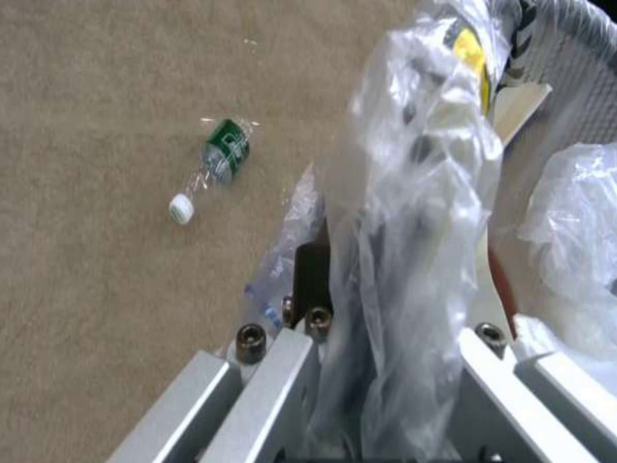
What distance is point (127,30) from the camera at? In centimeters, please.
approximately 56.5cm
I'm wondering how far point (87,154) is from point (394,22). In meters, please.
approximately 0.797m
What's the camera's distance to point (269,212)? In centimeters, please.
approximately 55.9cm
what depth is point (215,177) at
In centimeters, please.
approximately 53.6cm
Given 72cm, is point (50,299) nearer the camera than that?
yes
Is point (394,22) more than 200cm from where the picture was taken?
no
